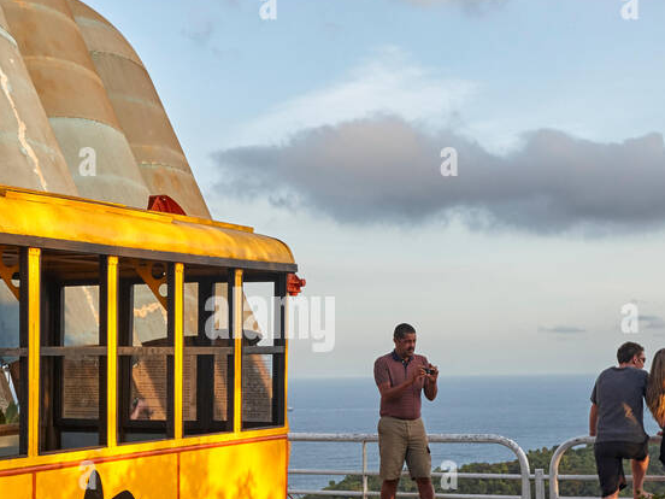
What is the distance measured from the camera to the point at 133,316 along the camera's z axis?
10.2 metres

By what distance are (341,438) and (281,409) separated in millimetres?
6252

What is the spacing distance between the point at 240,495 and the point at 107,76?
79.9 ft

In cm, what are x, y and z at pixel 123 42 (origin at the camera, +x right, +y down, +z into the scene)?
(-547, -537, 3452)

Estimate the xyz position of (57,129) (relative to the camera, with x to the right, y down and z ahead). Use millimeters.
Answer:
(-5504, -2384, 26182)

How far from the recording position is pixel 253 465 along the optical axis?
10362mm

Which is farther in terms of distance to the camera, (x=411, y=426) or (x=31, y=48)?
(x=31, y=48)

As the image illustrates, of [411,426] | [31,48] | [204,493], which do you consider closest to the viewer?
[204,493]

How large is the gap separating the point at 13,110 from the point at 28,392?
14424mm

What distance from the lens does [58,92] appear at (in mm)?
26933

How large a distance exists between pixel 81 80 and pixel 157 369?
62.5 feet

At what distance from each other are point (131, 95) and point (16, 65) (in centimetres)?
1107

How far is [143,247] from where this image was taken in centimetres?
874

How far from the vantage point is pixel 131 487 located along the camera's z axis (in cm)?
862

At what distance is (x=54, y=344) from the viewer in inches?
386

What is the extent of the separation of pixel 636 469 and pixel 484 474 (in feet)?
5.88

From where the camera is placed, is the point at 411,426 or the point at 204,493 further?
the point at 411,426

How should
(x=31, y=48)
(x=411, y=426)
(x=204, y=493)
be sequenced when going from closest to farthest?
(x=204, y=493) < (x=411, y=426) < (x=31, y=48)

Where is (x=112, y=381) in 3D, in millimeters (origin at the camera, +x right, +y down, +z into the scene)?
(-1428, 854, 8382)

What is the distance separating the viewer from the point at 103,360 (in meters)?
8.38

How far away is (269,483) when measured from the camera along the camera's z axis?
10.6 m

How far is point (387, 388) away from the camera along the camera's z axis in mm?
14729

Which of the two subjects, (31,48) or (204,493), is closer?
(204,493)
